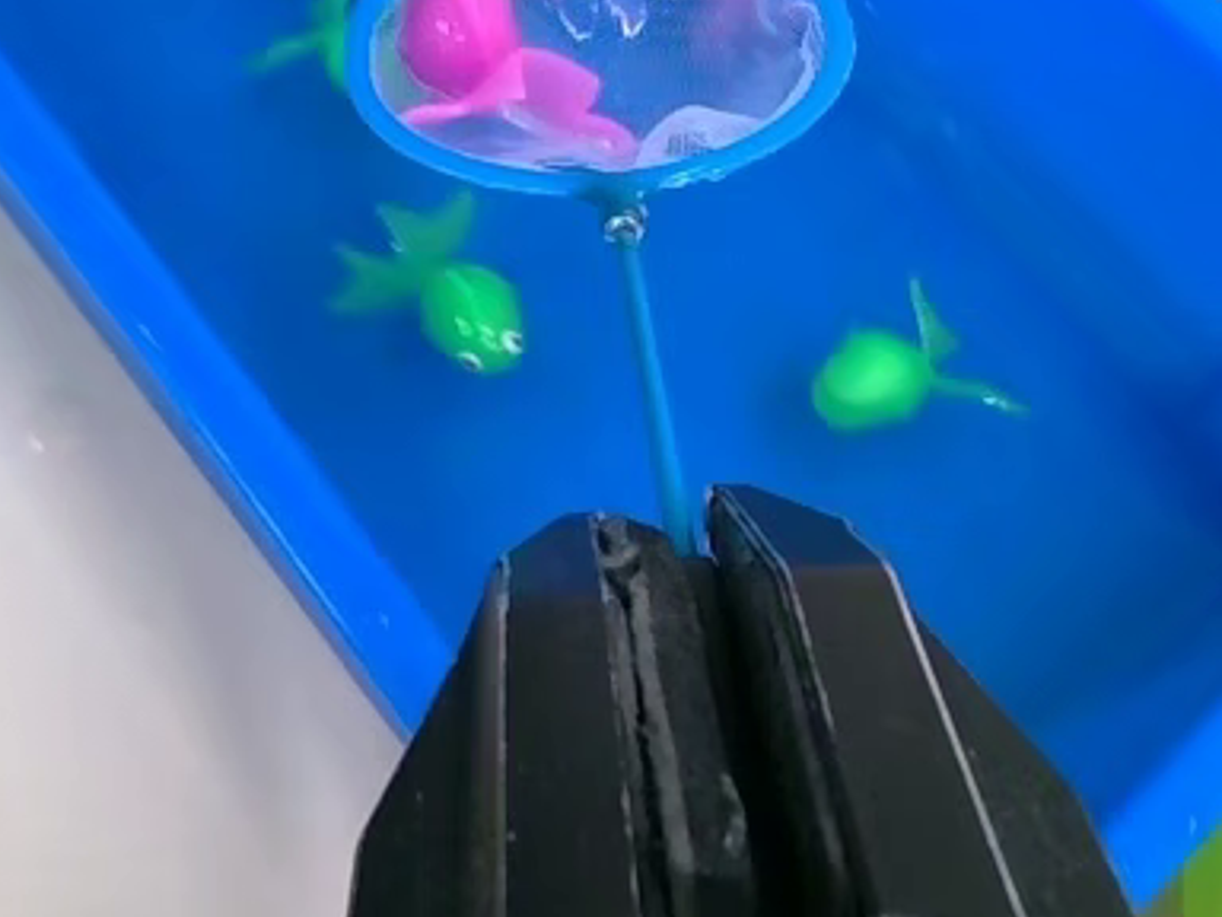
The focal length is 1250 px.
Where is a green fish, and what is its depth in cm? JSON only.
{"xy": [469, 313], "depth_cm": 23.3}
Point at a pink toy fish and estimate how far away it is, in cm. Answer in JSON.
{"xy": [463, 46], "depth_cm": 19.1}
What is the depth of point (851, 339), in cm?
25.3
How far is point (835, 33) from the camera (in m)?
0.188
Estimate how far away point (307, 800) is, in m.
0.237
